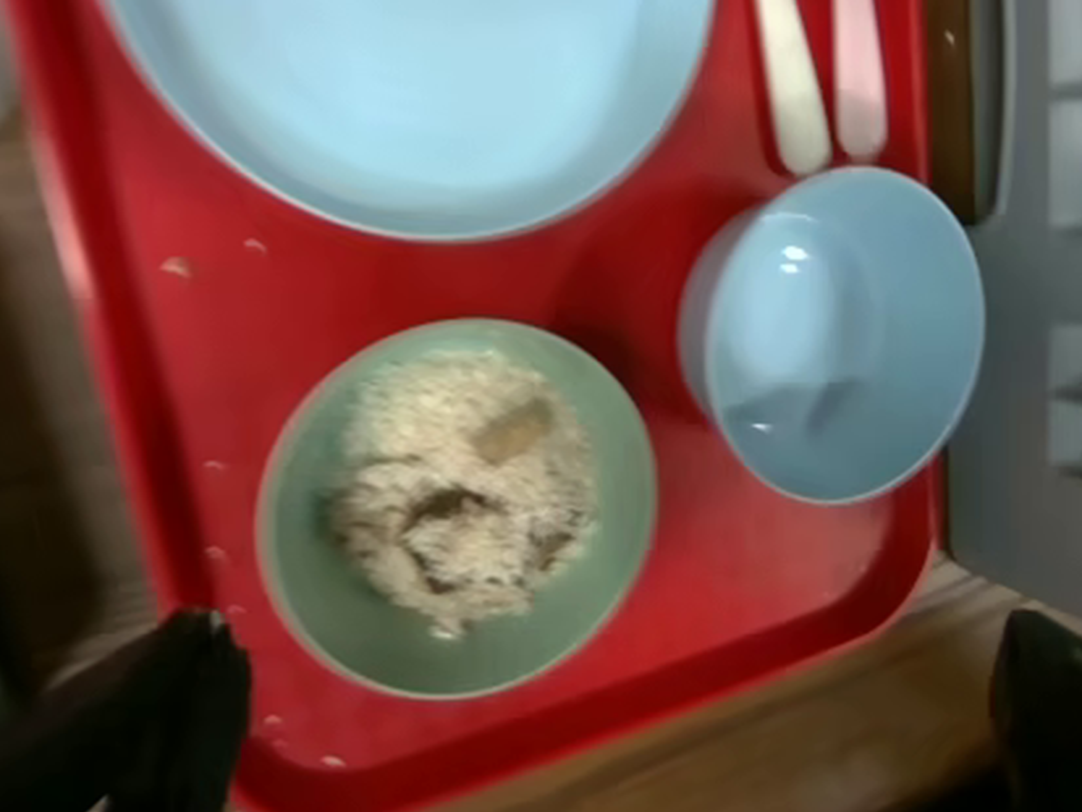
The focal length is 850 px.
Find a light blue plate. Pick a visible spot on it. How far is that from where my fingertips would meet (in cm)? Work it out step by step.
Where the fingertips would meet: pixel (613, 655), depth ≈ 9.5 cm
Light blue plate: pixel (417, 40), depth ≈ 27.0 cm
Ahead = object depth - fingertip depth = 27.0 - 9.5 = 17.5 cm
Right of the fingertips ≈ -6.4 cm
Down from the fingertips ≈ -13.3 cm
Total distance = sqrt(ahead^2 + right^2 + down^2) = sqrt(17.5^2 + (-6.4)^2 + (-13.3)^2) = 22.9 cm
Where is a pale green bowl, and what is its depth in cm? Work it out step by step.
Location: (375, 643)
Edge pixels: (258, 509), (653, 509)
Apparent span = 653 - 258 = 395 px
Physical span ≈ 12.1 cm
Distance = focal length * physical span / apparent span = 850 * 12.1 / 395 = 26.0 cm
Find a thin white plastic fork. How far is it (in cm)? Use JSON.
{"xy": [789, 72], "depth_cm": 31.6}
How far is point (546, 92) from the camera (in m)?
0.287
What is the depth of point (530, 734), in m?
0.321
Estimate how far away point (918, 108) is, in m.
0.332
